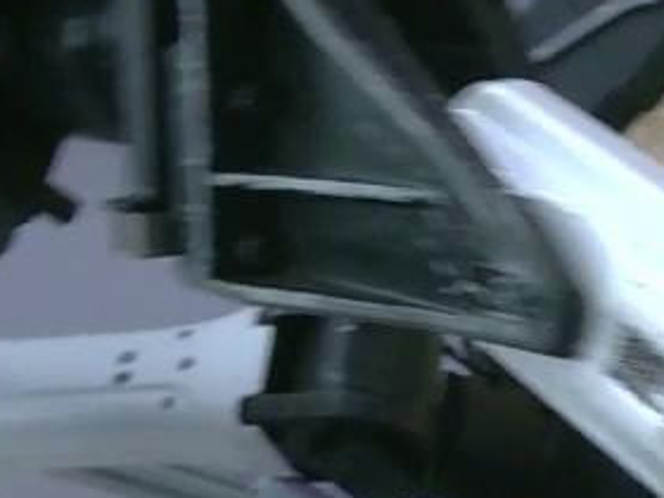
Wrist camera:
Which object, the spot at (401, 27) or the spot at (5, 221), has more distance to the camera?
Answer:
spot at (5, 221)
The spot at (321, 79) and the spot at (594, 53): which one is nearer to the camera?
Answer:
spot at (321, 79)
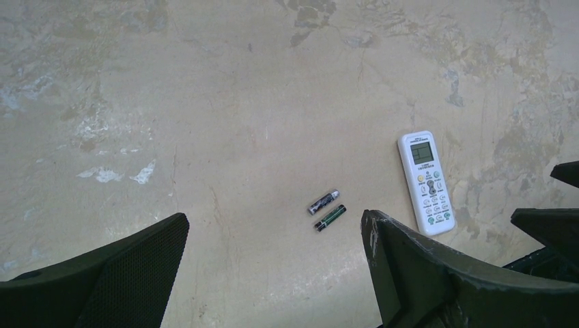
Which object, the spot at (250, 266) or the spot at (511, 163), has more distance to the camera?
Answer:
spot at (511, 163)
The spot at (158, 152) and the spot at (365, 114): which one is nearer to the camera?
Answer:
spot at (158, 152)
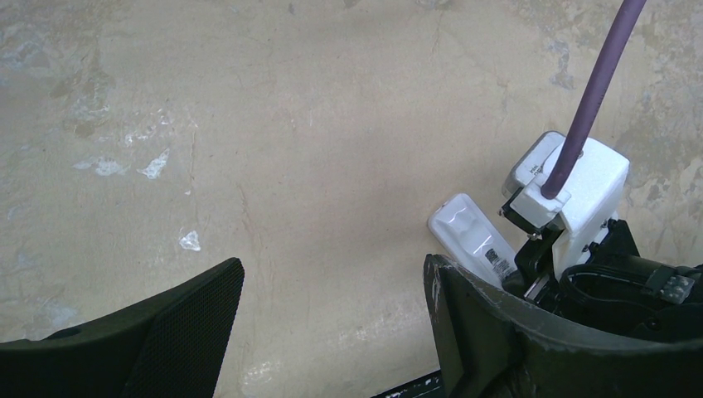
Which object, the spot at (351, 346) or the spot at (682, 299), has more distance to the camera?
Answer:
spot at (351, 346)
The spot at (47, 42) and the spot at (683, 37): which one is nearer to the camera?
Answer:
spot at (47, 42)
